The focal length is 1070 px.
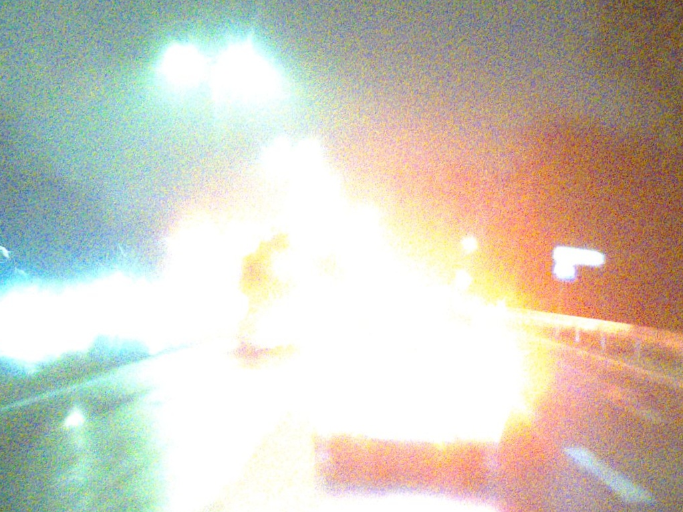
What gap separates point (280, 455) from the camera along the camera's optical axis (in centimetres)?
1042

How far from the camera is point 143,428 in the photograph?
1245 centimetres

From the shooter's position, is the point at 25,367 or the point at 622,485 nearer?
the point at 622,485

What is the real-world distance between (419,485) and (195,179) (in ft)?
115

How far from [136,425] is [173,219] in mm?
30327

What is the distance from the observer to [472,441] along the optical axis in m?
8.86

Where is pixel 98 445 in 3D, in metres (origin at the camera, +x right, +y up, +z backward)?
(-2.45, -1.82, -10.93)

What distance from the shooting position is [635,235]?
128ft

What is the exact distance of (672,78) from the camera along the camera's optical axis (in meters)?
17.4

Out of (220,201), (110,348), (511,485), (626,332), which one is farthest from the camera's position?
(220,201)

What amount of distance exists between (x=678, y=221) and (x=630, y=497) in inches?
1489

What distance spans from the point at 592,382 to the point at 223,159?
54.3 ft

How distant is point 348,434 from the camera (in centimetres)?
894

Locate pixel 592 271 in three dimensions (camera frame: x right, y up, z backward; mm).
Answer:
(9328, -550, -39478)

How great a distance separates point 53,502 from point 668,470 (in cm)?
535

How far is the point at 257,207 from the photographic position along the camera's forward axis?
43039mm

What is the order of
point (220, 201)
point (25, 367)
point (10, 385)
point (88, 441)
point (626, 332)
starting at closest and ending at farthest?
point (88, 441) → point (10, 385) → point (25, 367) → point (626, 332) → point (220, 201)

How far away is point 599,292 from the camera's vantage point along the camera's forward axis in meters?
39.4

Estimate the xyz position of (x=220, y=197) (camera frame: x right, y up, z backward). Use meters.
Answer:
(-4.79, 2.18, -43.07)

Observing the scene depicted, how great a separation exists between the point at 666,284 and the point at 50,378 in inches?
881

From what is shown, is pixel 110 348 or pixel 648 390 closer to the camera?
pixel 648 390

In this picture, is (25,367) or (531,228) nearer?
(25,367)

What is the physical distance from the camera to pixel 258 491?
848 centimetres
